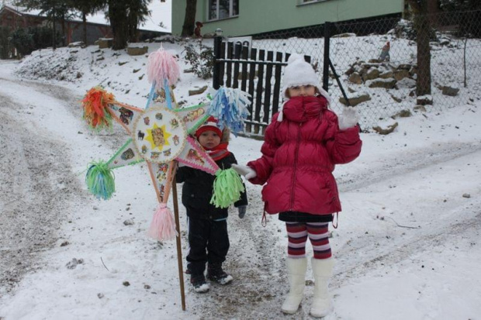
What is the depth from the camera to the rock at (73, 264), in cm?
376.0
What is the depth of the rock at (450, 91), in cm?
957.0
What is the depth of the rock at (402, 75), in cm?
1000.0
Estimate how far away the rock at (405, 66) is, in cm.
1014.1
